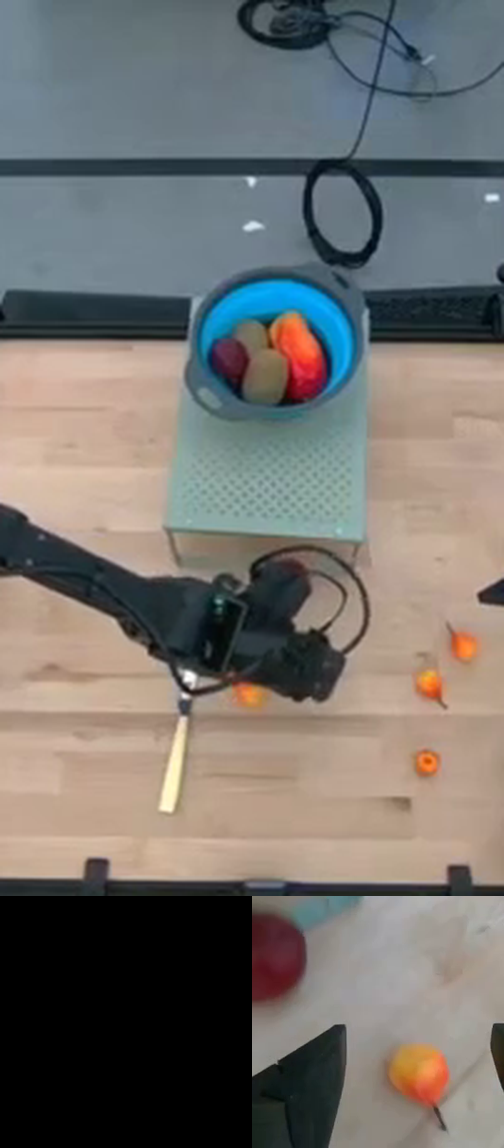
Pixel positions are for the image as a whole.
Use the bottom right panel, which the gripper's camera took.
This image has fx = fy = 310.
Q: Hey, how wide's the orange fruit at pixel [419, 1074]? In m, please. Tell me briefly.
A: The orange fruit at pixel [419, 1074] measures 0.032 metres across.
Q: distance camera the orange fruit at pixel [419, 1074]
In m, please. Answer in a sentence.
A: The depth of the orange fruit at pixel [419, 1074] is 0.149 metres.
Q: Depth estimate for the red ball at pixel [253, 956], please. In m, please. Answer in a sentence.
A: The distance between the camera and the red ball at pixel [253, 956] comes out to 0.127 metres.
